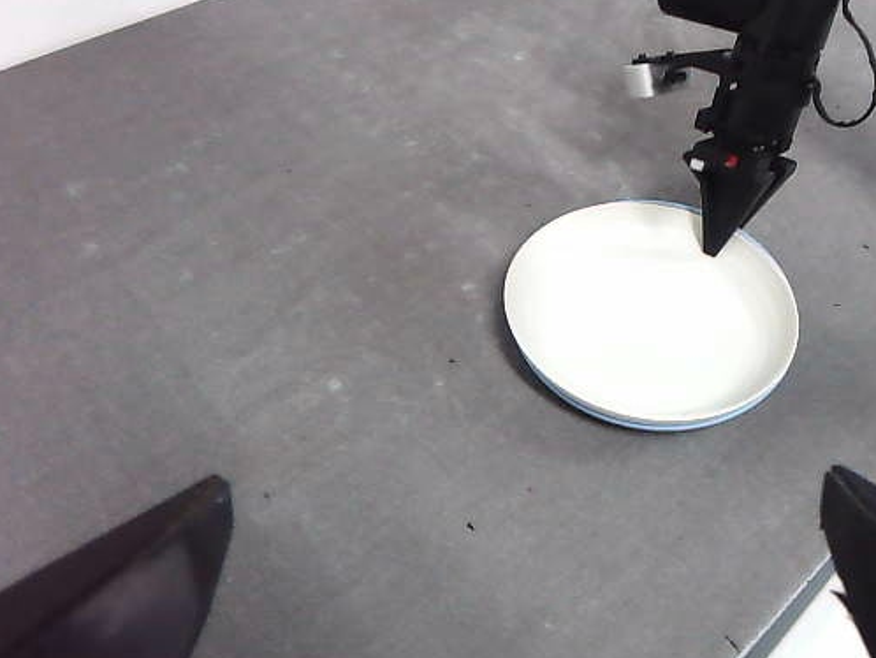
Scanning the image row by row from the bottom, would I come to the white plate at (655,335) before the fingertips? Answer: No
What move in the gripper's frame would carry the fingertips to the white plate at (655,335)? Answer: 9 cm to the right, 15 cm down, 41 cm forward
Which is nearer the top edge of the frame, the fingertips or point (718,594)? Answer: The fingertips
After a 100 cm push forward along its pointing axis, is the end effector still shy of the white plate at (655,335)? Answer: No
